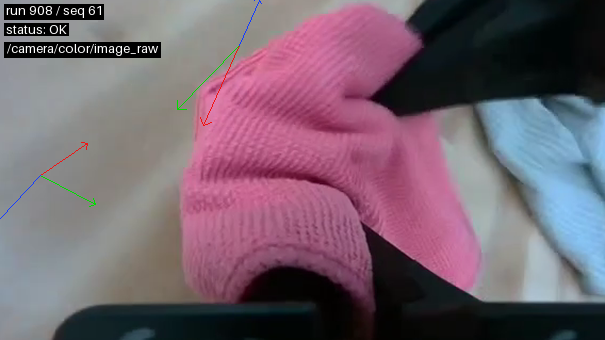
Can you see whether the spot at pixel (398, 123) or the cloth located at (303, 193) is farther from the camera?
The spot at pixel (398, 123)
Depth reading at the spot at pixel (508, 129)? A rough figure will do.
25 cm
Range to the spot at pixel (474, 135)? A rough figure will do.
25 cm
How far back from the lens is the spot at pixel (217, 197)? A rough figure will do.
8 cm
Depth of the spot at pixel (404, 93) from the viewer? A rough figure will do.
11 cm
